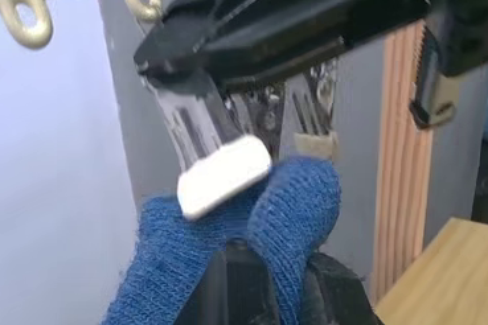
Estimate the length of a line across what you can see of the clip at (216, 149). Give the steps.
Physical size ≈ 2.9 cm
Opposite edges: (196, 73), (229, 197)
Size in the image = √((229 - 196)² + (197 - 73)²) = 128 px
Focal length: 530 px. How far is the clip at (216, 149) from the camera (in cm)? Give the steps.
Depth = focal length · physical size / size in the image = 530 · 2.9 / 128 = 12.0 cm
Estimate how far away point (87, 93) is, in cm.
86.9
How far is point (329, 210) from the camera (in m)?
0.105
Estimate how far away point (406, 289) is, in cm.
47.1
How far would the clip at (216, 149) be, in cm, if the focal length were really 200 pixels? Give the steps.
Depth = focal length · physical size / size in the image = 200 · 2.9 / 128 = 4.5 cm
